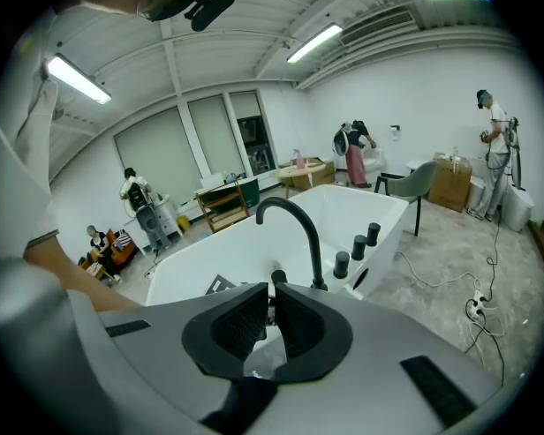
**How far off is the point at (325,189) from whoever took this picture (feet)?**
The depth is 3.6 ft.

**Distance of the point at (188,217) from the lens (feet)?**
Maybe 8.7 ft.

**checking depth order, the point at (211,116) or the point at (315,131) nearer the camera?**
The point at (211,116).

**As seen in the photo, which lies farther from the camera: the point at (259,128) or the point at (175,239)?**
The point at (259,128), it's more distant.

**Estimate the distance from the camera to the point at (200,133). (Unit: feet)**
About 7.7 ft from the camera.

